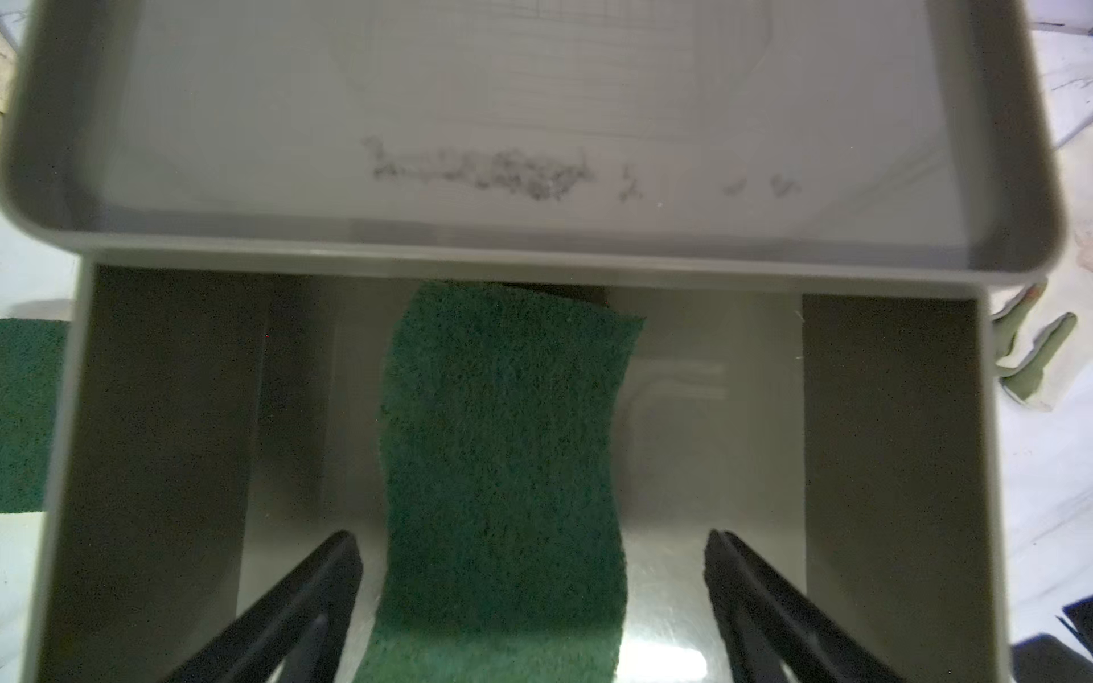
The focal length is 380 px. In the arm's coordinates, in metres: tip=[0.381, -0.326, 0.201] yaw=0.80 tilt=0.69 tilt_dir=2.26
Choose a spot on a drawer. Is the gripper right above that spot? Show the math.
Drawer: at (160, 442)
Spot straight below the gripper: (534, 541)
Offset right in the image ≈ -0.091 m
Offset up in the image ≈ 0.025 m
Image right, in the arm's axes = (cos(yaw), sin(yaw)) = (cos(0.80), sin(0.80)) = (0.697, 0.717)
Image up, in the arm's axes = (-sin(yaw), cos(yaw)) = (-0.717, 0.697)
Move = offset right * image right + offset up * image up = -0.091 * (0.697, 0.717) + 0.025 * (-0.717, 0.697) = (-0.081, -0.048) m
Goal = tip + move = (0.381, -0.326) + (-0.081, -0.048) = (0.300, -0.374) m
Length of the move = sqrt((-0.081)^2 + (-0.048)^2) = 0.094 m
Lined up (within 0.02 m)? 0.094 >= 0.02, so no
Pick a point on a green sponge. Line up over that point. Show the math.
Green sponge: at (502, 442)
Spot straight below the gripper: (534, 541)
Offset right in the image ≈ -0.010 m
Offset up in the image ≈ 0.024 m
Image right, in the arm's axes = (cos(yaw), sin(yaw)) = (cos(0.80), sin(0.80)) = (0.697, 0.717)
Image up, in the arm's axes = (-sin(yaw), cos(yaw)) = (-0.717, 0.697)
Move = offset right * image right + offset up * image up = -0.010 * (0.697, 0.717) + 0.024 * (-0.717, 0.697) = (-0.024, 0.010) m
Goal = tip + move = (0.381, -0.326) + (-0.024, 0.010) = (0.357, -0.316) m
Length of the move = sqrt((-0.024)^2 + 0.010^2) = 0.026 m
Lined up already (within 0.02 m)? 0.026 >= 0.02, so no
